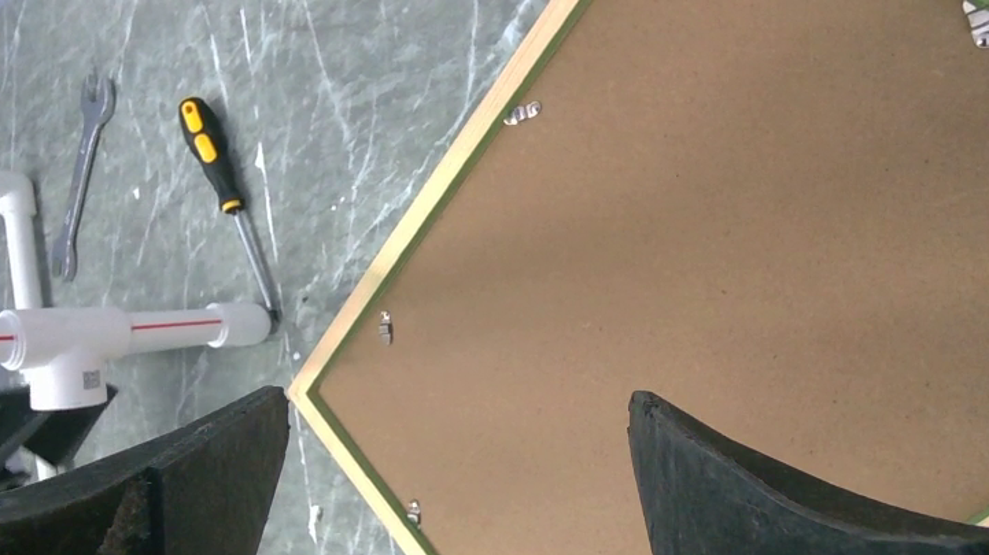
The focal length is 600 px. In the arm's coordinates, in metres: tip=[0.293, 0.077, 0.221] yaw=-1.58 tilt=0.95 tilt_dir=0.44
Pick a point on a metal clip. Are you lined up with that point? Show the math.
Metal clip: at (986, 40)
Where the gripper would land if lowered vertically: (666, 345)
Error right in the image ≈ 0.132 m
Error up in the image ≈ 0.133 m
Image right, in the arm's axes = (cos(yaw), sin(yaw)) = (cos(-1.58), sin(-1.58)) = (-0.009, -1.000)
Image up, in the arm's axes = (-sin(yaw), cos(yaw)) = (1.000, -0.009)
Move = error right × image right + error up × image up = 0.132 × (-0.009, -1.000) + 0.133 × (1.000, -0.009) = (0.132, -0.133) m
Goal = tip + move = (0.293, 0.077) + (0.132, -0.133) = (0.425, -0.056) m
Length of the move = √(0.132² + (-0.133)²) = 0.187 m
Lined up (within 0.02 m)? 0.187 ≥ 0.02, so no
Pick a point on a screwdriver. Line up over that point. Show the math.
Screwdriver: at (203, 130)
Where the gripper would land if lowered vertically: (666, 345)
Error right in the image ≈ -0.362 m
Error up in the image ≈ 0.163 m
Image right, in the arm's axes = (cos(yaw), sin(yaw)) = (cos(-1.58), sin(-1.58)) = (-0.009, -1.000)
Image up, in the arm's axes = (-sin(yaw), cos(yaw)) = (1.000, -0.009)
Move = error right × image right + error up × image up = -0.362 × (-0.009, -1.000) + 0.163 × (1.000, -0.009) = (0.166, 0.361) m
Goal = tip + move = (0.293, 0.077) + (0.166, 0.361) = (0.459, 0.438) m
Length of the move = √(0.166² + 0.361²) = 0.397 m
Lined up before moving (within 0.02 m)? 0.397 ≥ 0.02, so no
